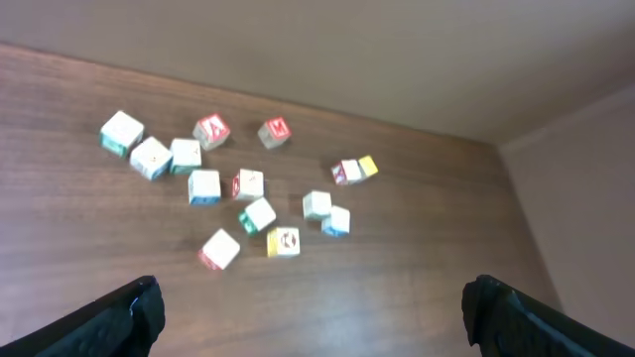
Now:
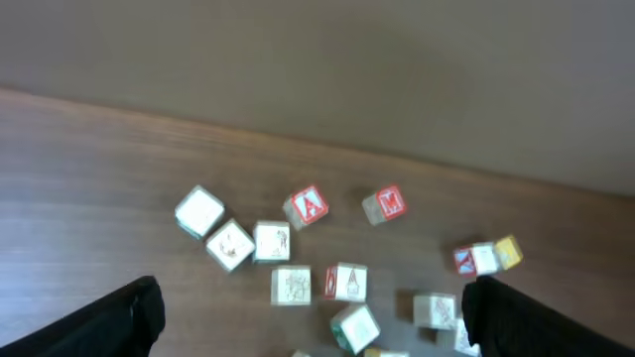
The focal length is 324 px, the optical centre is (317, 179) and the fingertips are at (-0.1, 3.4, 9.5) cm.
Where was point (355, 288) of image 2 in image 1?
[255, 184]
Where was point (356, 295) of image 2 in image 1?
[256, 190]
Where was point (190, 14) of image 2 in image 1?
out of view
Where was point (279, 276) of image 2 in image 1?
[194, 177]
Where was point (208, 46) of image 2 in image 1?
out of view
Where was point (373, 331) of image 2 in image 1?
[271, 215]
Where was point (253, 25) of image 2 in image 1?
out of view
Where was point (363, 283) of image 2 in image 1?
[261, 182]
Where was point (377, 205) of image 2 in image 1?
[268, 130]
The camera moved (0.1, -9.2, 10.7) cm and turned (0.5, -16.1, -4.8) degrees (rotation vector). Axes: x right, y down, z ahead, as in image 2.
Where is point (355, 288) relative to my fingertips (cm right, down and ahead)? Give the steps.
In image 1: (255, 184)
Lens distortion: small
With the camera's turn undone = (255, 184) rotated by (-0.5, 16.1, 4.8) degrees = (346, 185)
Disparity in y = 185 - 288 = -103 px
Pixels from centre = 185 - 179 = 6 px
Depth = (focal length · move down - pixels from centre · move ahead) / disparity = (324 · (-9.2) - 6 · 10.7) / (-103) = (-2980.8 - 64.2) / (-103) = -3045 / (-103) = 29.6 cm
Right of the camera = (x - centre x) · depth / focal length = (355 - 317) · 29.6 / 324 = 3.5 cm
Down from the camera = (y - centre y) · depth / focal length = (288 - 179) · 29.6 / 324 = 10.0 cm
From the fingertips = (right, down, depth) - fingertips = (3.5, 10.0, 29.6) - (-0.1, 3.4, 9.5) = (3.6, 6.6, 20.1) cm
Between the fingers? no
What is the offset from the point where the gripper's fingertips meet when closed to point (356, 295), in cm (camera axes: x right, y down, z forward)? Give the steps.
In image 1: (256, 190)
Lens distortion: small
With the camera's turn undone = (256, 190) rotated by (-0.5, 16.1, 4.8) degrees = (347, 191)
Disparity in y = 191 - 295 = -104 px
Pixels from centre = 191 - 179 = 12 px
Depth = (focal length · move down - pixels from centre · move ahead) / disparity = (324 · (-9.2) - 12 · 10.7) / (-104) = (-2980.8 - 128.4) / (-104) = -3109.2 / (-104) = 29.9 cm
Right of the camera = (x - centre x) · depth / focal length = (356 - 317) · 29.9 / 324 = 3.6 cm
Down from the camera = (y - centre y) · depth / focal length = (295 - 179) · 29.9 / 324 = 10.7 cm
From the fingertips = (right, down, depth) - fingertips = (3.6, 10.7, 29.9) - (-0.1, 3.4, 9.5) = (3.7, 7.3, 20.4) cm
Between the fingers? no
